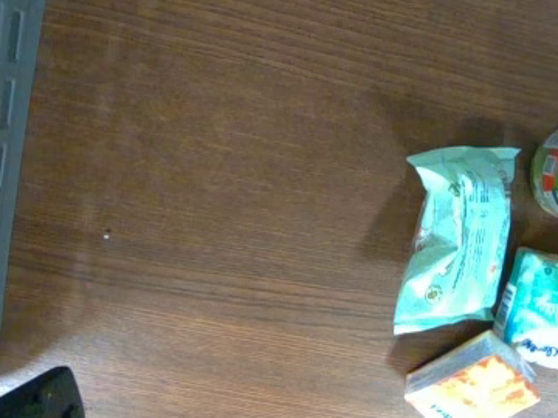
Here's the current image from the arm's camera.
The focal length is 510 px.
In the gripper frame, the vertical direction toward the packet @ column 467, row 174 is down.
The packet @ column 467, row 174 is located 22.7 centimeters from the end effector's fingertips.
